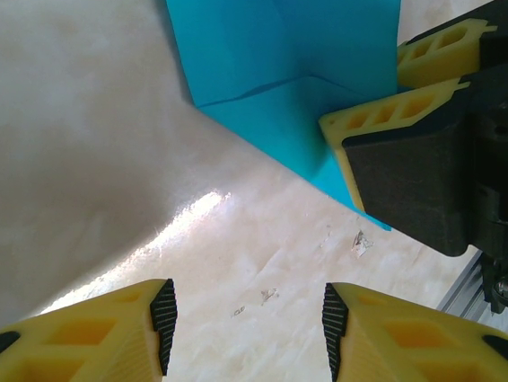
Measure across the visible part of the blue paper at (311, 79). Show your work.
Physical span ≈ 7.5 cm
Edge pixels: (188, 79), (396, 79)
Span in the image = 396 - 188 = 208 px
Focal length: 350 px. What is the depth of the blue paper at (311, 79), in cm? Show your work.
Depth = focal length * physical span / span in the image = 350 * 7.5 / 208 = 12.6 cm
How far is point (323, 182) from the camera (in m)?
0.160
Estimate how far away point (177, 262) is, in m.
0.125
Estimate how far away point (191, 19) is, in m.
0.113
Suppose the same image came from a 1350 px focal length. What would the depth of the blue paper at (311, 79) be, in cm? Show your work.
Depth = focal length * physical span / span in the image = 1350 * 7.5 / 208 = 48.7 cm
